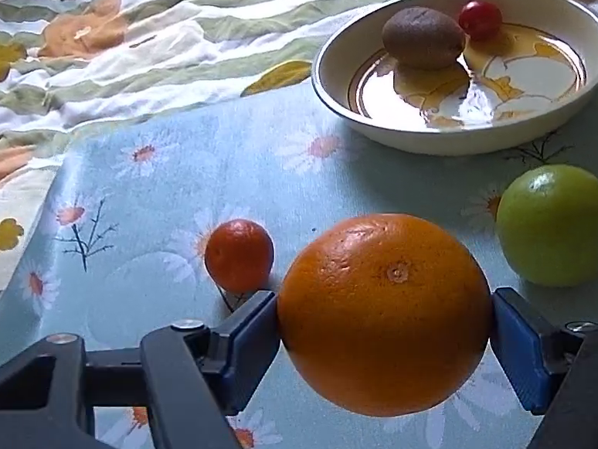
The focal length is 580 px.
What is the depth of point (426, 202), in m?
0.313
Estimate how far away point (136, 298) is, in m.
0.294
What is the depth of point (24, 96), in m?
0.977
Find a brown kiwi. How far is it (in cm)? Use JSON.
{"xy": [423, 38], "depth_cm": 38.6}
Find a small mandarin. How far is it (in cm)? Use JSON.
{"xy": [239, 254], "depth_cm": 27.3}
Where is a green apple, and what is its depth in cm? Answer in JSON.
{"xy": [554, 223], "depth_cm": 23.0}
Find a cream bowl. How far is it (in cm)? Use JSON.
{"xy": [596, 30], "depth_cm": 36.4}
